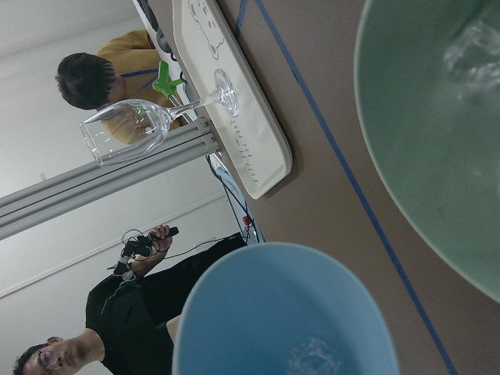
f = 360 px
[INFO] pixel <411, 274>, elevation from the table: 0 mm.
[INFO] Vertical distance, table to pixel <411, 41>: 26 mm.
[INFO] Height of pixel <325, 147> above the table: 0 mm.
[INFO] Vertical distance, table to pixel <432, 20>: 15 mm.
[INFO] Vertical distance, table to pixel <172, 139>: 76 mm.
